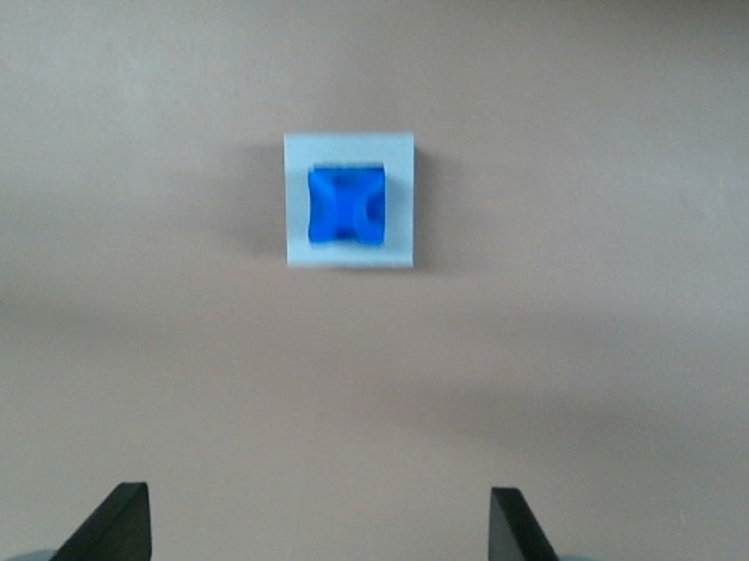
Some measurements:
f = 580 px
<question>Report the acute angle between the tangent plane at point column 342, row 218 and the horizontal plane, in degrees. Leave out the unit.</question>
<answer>8</answer>
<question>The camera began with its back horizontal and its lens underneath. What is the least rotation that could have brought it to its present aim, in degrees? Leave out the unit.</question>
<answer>9</answer>
